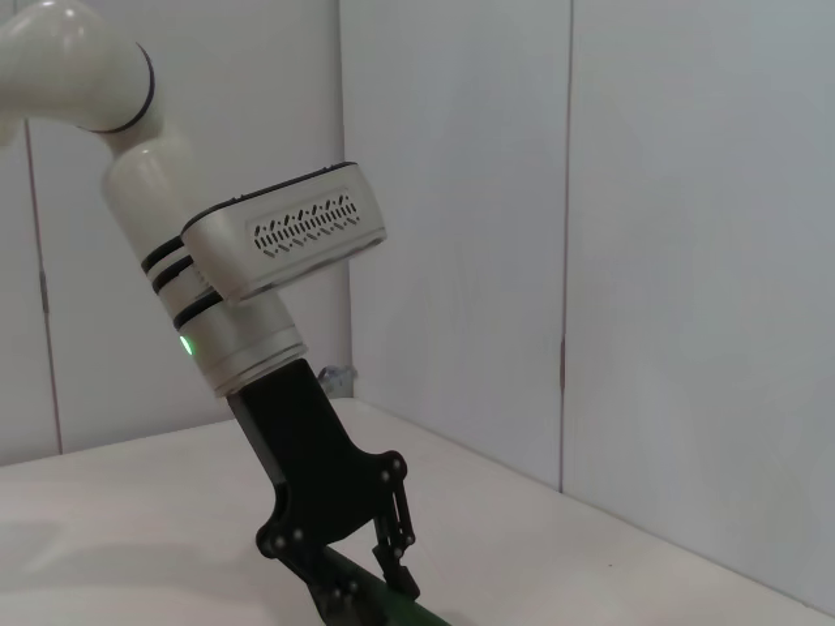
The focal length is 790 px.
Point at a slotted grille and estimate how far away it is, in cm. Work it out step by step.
Pixel: (296, 228)
Edges: (254, 243), (356, 207)
Span in the image = sqrt((356 - 254)**2 + (243 - 207)**2) = 108 px
True span ~ 6.0 cm
Distance from the camera = focal length * true span / span in the image = 790 * 6.0 / 108 = 43.9 cm
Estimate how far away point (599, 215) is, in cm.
69.9
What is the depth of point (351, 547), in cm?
67.4
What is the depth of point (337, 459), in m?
0.45
